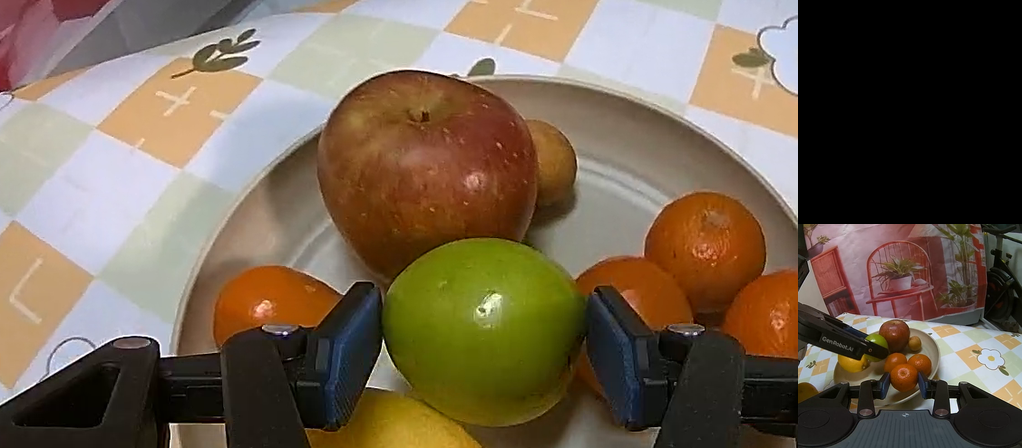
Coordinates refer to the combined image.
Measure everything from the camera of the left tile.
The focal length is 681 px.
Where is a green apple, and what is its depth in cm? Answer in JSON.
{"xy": [484, 332], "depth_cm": 13.8}
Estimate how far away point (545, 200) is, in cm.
22.0
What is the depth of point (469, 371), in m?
0.138
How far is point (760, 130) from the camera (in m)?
0.256
